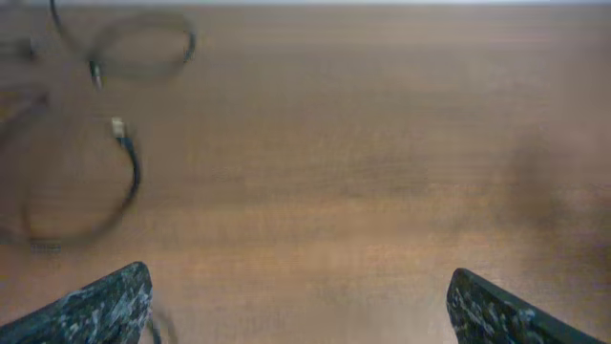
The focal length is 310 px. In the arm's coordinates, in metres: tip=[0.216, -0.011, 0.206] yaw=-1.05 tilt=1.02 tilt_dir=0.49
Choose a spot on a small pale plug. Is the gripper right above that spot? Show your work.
Small pale plug: at (116, 124)
Going straight down, the gripper lands at: (292, 338)
Offset right in the picture ~ -0.234 m
Offset up in the picture ~ 0.241 m
Picture right, in the arm's axes = (cos(yaw), sin(yaw)) = (cos(-1.05), sin(-1.05)) = (0.498, -0.867)
Picture up, in the arm's axes = (-sin(yaw), cos(yaw)) = (0.867, 0.498)
Move = offset right * picture right + offset up * picture up = -0.234 * (0.498, -0.867) + 0.241 * (0.867, 0.498) = (0.092, 0.323) m
New position = tip + move = (0.216, -0.011) + (0.092, 0.323) = (0.308, 0.312) m
Distance to move = sqrt(0.092**2 + 0.323**2) = 0.336 m
Lined up (within 0.02 m)? 0.336 >= 0.02, so no
